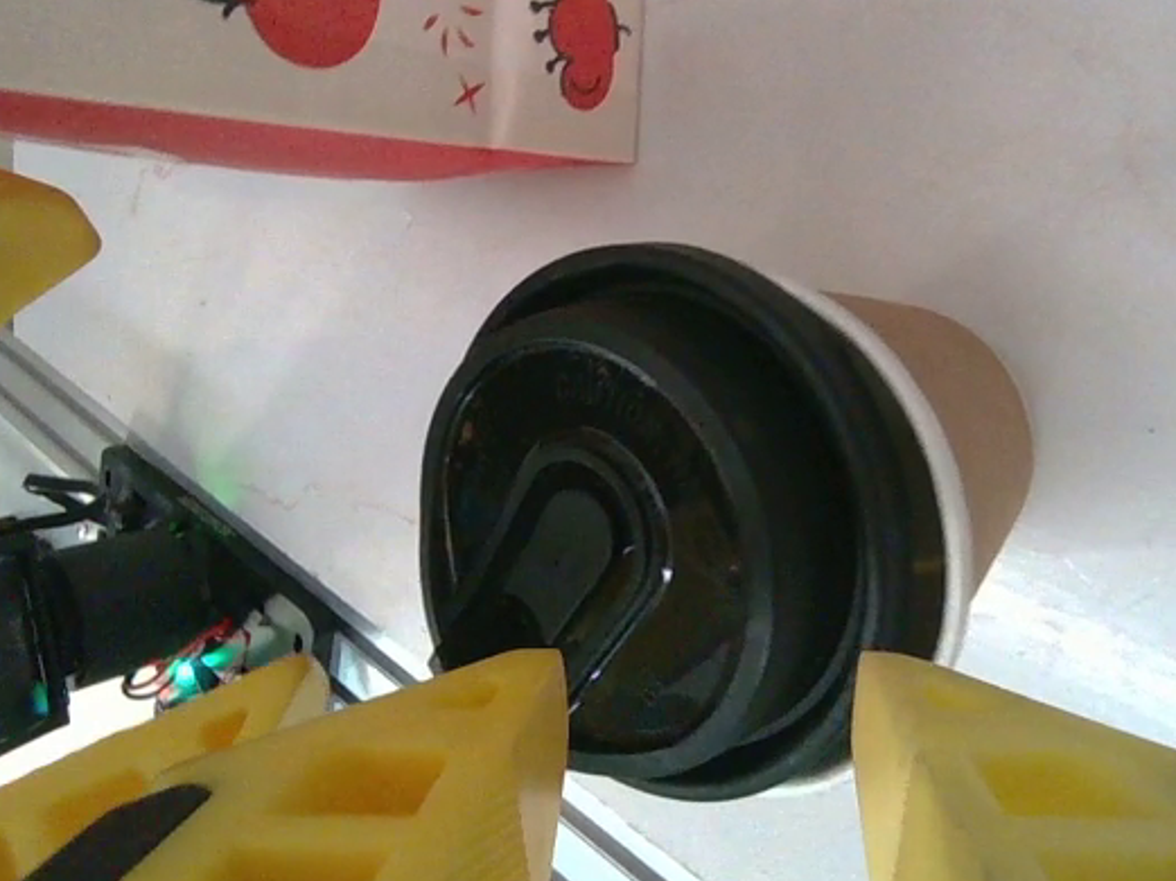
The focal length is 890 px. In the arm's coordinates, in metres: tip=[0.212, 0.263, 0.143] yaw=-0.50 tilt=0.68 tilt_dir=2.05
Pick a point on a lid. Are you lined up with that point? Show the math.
Lid: at (657, 536)
Spot straight below the gripper: (816, 622)
Error right in the image ≈ -0.021 m
Error up in the image ≈ 0.009 m
Image right, in the arm's axes = (cos(yaw), sin(yaw)) = (cos(-0.50), sin(-0.50)) = (0.878, -0.479)
Image up, in the arm's axes = (-sin(yaw), cos(yaw)) = (0.479, 0.878)
Move = error right * image right + error up * image up = -0.021 * (0.878, -0.479) + 0.009 * (0.479, 0.878) = (-0.014, 0.018) m
New position = tip + move = (0.212, 0.263) + (-0.014, 0.018) = (0.198, 0.281) m
Length of the move = sqrt((-0.014)^2 + 0.018^2) = 0.023 m
Lined up (within 0.02 m)? 0.023 >= 0.02, so no
